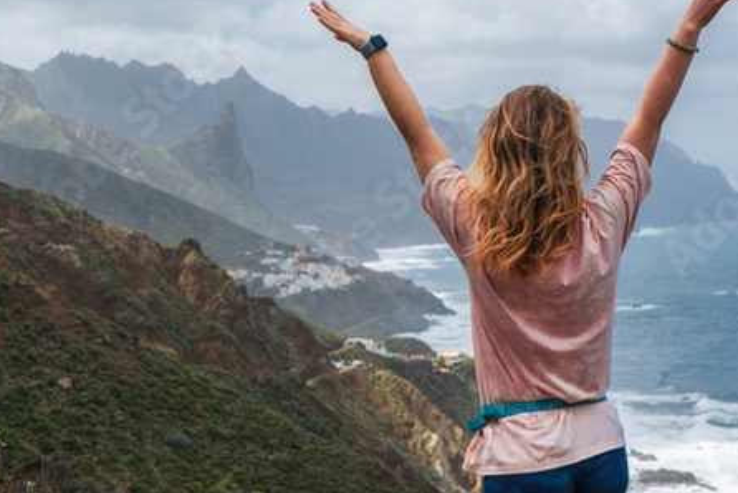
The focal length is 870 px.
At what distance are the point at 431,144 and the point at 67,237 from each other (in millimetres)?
25707

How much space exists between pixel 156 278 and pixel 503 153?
27.1 metres

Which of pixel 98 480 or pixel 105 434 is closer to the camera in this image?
pixel 98 480

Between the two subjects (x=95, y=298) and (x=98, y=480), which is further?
(x=95, y=298)

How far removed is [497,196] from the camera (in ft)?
7.25

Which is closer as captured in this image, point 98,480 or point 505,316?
point 505,316

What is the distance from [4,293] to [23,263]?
17.2 feet

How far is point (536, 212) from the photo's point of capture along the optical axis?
2.18m

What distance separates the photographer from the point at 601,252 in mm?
2202

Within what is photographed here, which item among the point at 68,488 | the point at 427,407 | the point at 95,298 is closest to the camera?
the point at 68,488

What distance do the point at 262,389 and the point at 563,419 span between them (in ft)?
71.3

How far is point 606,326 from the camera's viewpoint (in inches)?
88.9

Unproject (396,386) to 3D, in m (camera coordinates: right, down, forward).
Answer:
(1.15, 5.81, 36.28)

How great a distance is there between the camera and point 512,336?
2.22 meters

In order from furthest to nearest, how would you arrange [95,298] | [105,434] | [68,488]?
1. [95,298]
2. [105,434]
3. [68,488]

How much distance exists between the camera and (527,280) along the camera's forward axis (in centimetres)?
217

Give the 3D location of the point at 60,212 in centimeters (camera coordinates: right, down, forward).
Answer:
(-1010, -112, 2888)

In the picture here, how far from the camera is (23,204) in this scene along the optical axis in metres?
26.8

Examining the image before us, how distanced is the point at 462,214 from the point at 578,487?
29.7 inches

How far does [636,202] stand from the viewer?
2.36 meters

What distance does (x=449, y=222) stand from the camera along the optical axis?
2.33 m

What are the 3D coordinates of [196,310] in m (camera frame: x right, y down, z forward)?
(-5.64, 2.08, 28.74)

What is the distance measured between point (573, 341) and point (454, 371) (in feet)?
177
